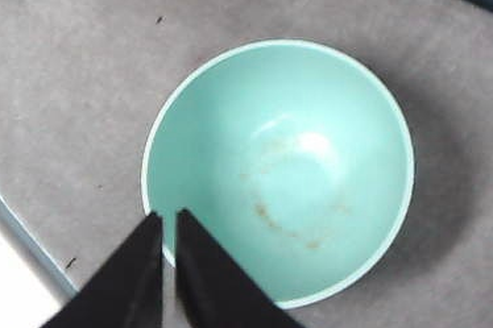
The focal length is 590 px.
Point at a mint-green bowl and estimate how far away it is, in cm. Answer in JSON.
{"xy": [280, 142], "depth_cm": 31.3}
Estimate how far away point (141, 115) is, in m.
0.359
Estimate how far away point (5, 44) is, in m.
0.427
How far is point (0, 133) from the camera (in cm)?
39.6
